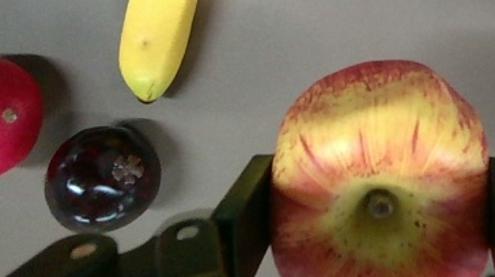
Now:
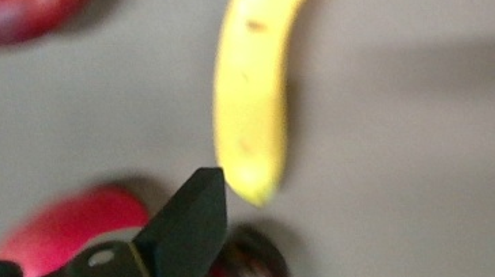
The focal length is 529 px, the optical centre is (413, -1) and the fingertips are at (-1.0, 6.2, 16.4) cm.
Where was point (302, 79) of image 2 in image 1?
[213, 0]
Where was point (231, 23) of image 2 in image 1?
out of view
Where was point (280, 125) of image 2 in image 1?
[183, 32]
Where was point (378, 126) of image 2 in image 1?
[271, 58]
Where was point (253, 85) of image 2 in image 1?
out of view
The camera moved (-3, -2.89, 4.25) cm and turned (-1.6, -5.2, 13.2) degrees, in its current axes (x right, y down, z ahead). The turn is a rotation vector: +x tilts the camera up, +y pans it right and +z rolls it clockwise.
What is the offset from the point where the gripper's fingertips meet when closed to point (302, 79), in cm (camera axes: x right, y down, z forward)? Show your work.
Match in image 1: (213, 0)
Lens distortion: small
Corrected for the turn = (213, 0) rotated by (1.6, 5.2, -13.2) degrees = (270, 24)
Shift in y = 24 - 79 = -55 px
Pixels from centre = 24 - (-1) = 25 px
Depth = (focal length * move down - pixels from centre * move ahead) / shift = (529 * (-2.89) - 25 * 4.25) / (-55) = (-1528.81 - 106.25) / (-55) = -1635.06 / (-55) = 29.7 cm
Right of the camera = (x - centre x) * depth / focal length = (302 - 413) * 29.7 / 529 = -6.2 cm
Down from the camera = (y - centre y) * depth / focal length = (79 - (-1)) * 29.7 / 529 = 4.5 cm
Offset = (right, down, depth) - fingertips = (-6.2, 4.5, 29.7) - (-1.0, 6.2, 16.4) = (-5.2, -1.7, 13.3) cm
Would the fingertips close on that exact spot? no
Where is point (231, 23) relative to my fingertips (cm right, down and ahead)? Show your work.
Match in image 1: out of view, so can't triangulate
Depth by eye ~ 26.2 cm
Right of the camera = (x - centre x) * depth / focal length = (231 - 413) * 26.2 / 529 = -9.0 cm
Down from the camera = (y - centre y) * depth / focal length = (23 - (-1)) * 26.2 / 529 = 1.2 cm
Offset = (right, down, depth) - fingertips = (-9.0, 1.2, 26.2) - (-1.0, 6.2, 16.4) = (-8.0, -5.0, 9.8) cm
Would the fingertips close on that exact spot? no
